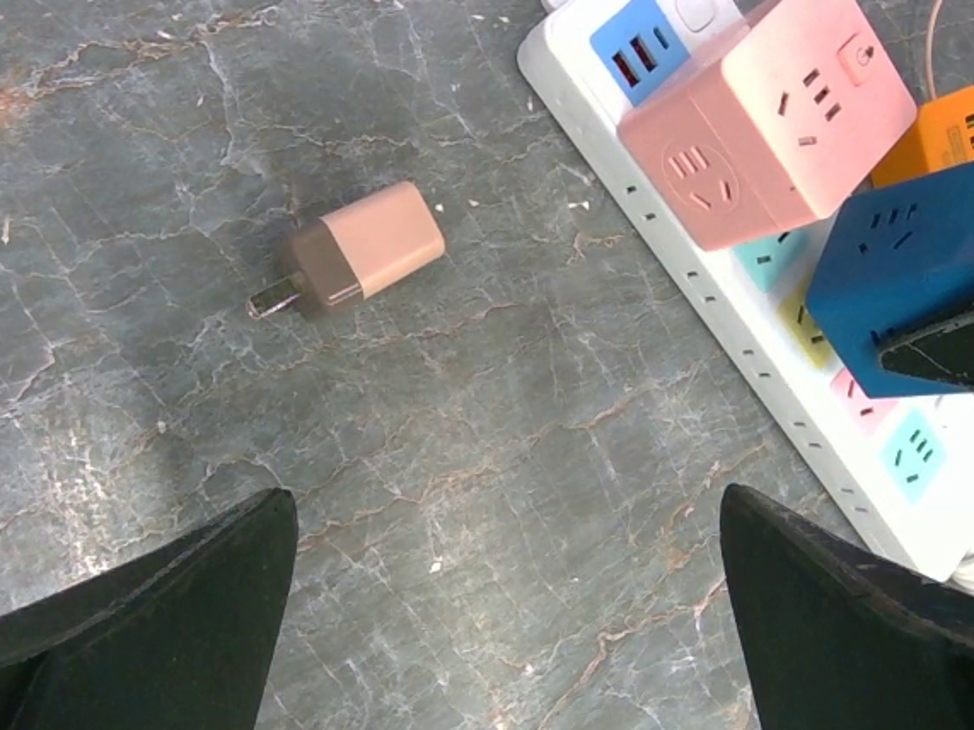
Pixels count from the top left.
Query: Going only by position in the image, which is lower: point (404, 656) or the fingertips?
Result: point (404, 656)
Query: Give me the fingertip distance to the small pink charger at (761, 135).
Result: 14.3cm
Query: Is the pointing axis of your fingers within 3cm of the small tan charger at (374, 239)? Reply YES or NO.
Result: NO
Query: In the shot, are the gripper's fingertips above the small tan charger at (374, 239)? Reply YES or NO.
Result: NO
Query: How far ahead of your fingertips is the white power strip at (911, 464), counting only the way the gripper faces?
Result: 10.8cm
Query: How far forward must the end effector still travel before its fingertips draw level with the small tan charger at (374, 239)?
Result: 9.9cm
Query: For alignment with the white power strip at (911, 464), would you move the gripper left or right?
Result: right
